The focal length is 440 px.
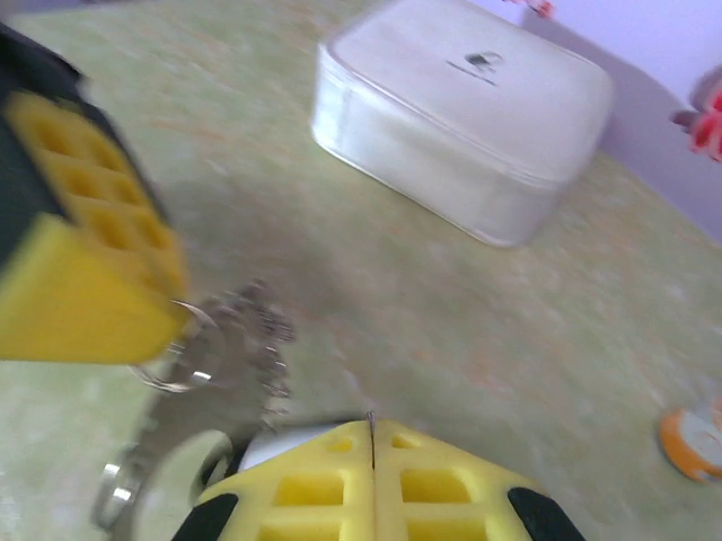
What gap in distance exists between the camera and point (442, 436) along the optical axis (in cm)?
31.0

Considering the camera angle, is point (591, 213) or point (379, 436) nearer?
point (379, 436)

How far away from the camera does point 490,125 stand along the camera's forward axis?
37.4cm

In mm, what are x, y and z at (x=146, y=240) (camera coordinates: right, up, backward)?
(-57, 8, -114)

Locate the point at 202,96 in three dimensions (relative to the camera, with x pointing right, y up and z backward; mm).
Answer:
(-170, 185, -460)

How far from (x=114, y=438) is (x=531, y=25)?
25.97 inches

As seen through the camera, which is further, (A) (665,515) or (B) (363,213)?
(B) (363,213)

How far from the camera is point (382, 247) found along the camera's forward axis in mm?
395

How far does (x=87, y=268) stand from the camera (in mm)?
88

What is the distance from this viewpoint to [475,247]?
1.365ft

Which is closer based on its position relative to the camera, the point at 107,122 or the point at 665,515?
the point at 107,122

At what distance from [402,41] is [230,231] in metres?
0.244

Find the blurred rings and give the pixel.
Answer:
(231, 338)

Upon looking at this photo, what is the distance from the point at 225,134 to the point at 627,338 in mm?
425

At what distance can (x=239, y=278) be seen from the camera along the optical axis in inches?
13.72

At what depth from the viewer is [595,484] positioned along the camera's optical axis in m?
0.312

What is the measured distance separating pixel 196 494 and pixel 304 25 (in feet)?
1.826

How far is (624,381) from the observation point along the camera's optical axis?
0.365 meters
